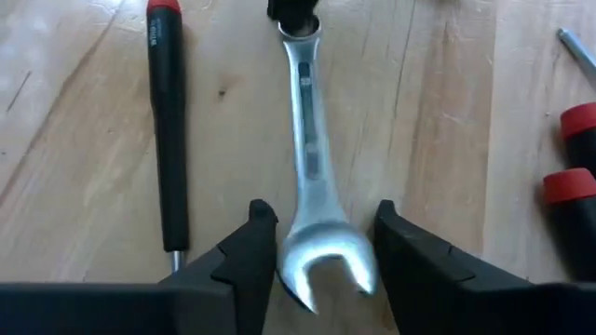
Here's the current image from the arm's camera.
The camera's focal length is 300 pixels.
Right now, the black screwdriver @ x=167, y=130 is 7 cm from the gripper tips.
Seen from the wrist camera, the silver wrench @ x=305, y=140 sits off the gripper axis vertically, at 3 cm up.
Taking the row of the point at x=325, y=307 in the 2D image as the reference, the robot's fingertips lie above it.
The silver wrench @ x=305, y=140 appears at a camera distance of 11 cm.
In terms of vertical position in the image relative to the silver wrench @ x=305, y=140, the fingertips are further down.
